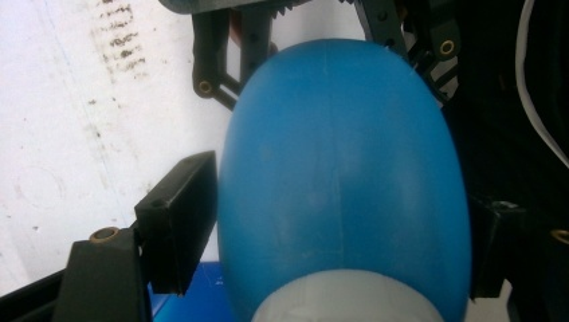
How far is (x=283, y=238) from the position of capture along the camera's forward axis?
0.060 meters

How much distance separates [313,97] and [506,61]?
14.91 inches

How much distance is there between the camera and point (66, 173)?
0.304m

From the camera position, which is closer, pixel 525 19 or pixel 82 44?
pixel 82 44

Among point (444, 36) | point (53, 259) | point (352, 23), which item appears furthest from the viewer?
point (53, 259)

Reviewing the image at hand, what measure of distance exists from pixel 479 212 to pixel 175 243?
0.257 ft

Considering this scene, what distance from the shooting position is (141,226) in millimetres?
71

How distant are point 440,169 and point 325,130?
0.027 metres

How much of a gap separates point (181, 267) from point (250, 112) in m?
0.045

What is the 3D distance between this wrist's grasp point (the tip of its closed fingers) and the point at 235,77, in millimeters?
171

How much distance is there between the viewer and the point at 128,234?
6.9 cm

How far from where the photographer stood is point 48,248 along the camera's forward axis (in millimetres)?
337

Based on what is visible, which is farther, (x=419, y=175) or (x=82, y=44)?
(x=82, y=44)

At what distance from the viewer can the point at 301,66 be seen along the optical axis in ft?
0.240

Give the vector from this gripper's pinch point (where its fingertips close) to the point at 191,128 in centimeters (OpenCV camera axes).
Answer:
(-9.8, -3.7, 16.2)

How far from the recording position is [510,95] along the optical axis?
0.348 metres

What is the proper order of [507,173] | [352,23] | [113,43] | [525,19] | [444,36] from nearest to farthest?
[444,36], [352,23], [113,43], [525,19], [507,173]

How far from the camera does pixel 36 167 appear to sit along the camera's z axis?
0.306 m

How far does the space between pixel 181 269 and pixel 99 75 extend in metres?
0.264

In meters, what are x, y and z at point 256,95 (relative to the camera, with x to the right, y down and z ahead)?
(-0.007, -0.016, 0.074)

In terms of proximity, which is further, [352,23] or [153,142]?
[153,142]

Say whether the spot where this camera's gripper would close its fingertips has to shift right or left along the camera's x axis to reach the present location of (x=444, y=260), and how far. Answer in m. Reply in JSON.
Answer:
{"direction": "right", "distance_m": 0.023}

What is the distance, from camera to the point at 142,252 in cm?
7.2

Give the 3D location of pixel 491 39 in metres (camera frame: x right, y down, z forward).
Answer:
(0.239, -0.139, 0.330)

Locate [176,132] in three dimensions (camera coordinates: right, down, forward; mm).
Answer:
(-102, -27, 277)

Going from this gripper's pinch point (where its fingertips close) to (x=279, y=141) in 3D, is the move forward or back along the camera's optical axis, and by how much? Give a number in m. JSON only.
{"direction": "back", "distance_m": 0.047}
